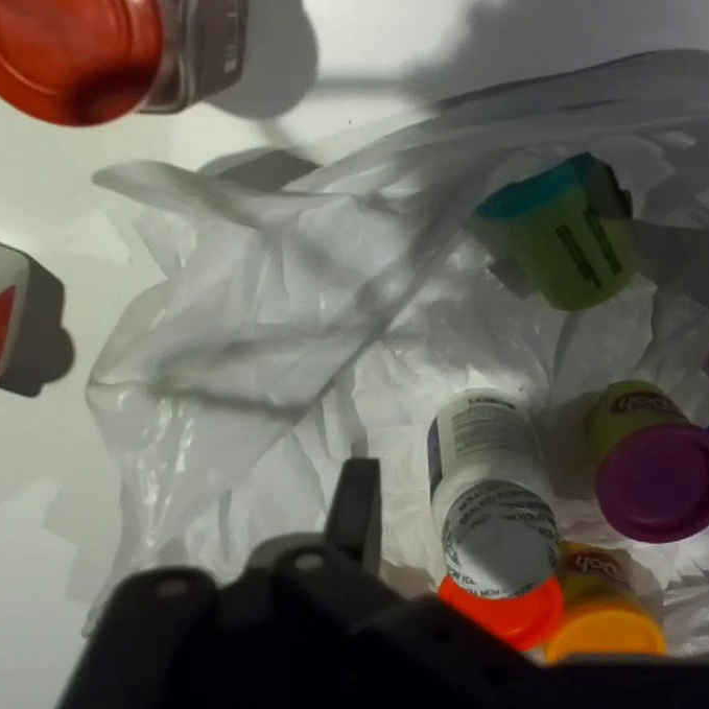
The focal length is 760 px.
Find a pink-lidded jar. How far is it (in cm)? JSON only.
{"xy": [86, 61], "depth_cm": 16.5}
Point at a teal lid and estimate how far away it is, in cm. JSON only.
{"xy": [526, 194], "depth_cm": 24.3}
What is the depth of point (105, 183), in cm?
20.7
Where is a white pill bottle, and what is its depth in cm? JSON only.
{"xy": [494, 518], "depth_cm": 25.6}
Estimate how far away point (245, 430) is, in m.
0.228
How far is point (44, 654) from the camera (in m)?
0.386
